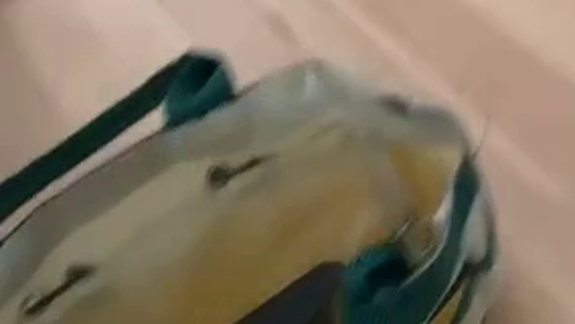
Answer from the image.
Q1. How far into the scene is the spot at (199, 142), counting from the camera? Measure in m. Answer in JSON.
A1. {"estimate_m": 0.233}

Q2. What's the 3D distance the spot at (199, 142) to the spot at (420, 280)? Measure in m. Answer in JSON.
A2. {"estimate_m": 0.091}

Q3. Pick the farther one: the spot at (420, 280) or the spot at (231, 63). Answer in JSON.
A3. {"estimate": "spot at (231, 63)"}

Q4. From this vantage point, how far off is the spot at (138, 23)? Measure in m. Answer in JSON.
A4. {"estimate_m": 0.495}

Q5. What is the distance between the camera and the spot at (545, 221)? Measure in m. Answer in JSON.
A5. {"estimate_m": 0.308}

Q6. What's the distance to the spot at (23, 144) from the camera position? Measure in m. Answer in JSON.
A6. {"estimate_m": 0.480}

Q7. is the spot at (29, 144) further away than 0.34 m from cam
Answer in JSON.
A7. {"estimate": true}

